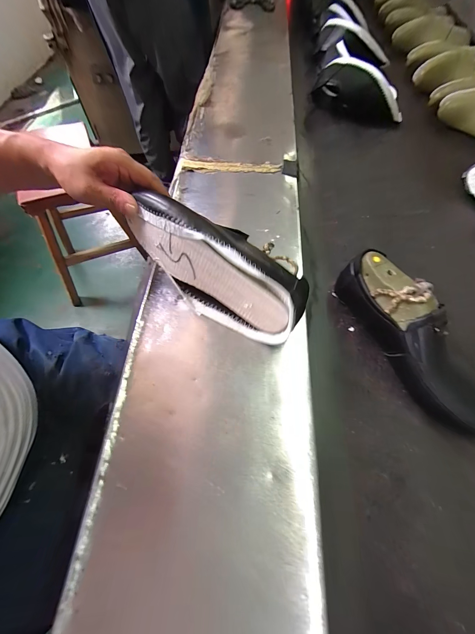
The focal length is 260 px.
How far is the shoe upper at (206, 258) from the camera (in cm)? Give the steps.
Endpoints: (127, 219), (305, 309)
Physical size: about 24.2 cm
Size in pixels = sqrt((305 - 127)^2 + (309 - 219)^2) = 199 px
Distance from the camera = focal length * physical size / size in pixels = 260 * 24.2 / 199 = 31.6 cm
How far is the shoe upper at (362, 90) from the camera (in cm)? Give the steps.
Endpoints: (317, 78), (402, 120)
Physical size: about 23.0 cm
Size in pixels = sqrt((402 - 317)^2 + (120 - 78)^2) = 95 px
Distance from the camera = focal length * physical size / size in pixels = 260 * 23.0 / 95 = 62.9 cm
